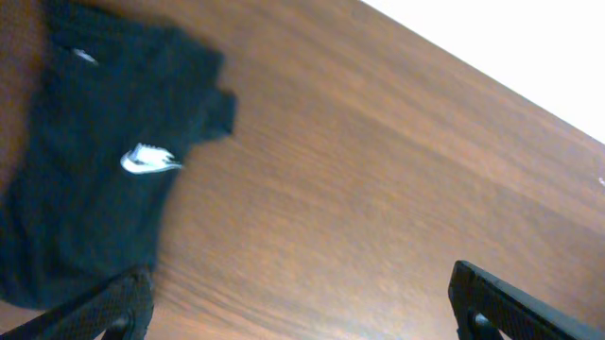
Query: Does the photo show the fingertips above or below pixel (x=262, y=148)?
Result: Below.
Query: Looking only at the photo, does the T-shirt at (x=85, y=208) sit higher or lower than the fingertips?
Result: Higher.
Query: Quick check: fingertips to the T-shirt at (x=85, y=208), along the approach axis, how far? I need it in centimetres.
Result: About 16 cm.
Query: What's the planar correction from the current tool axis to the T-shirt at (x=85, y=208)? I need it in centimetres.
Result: Left 20 cm, then down 8 cm.
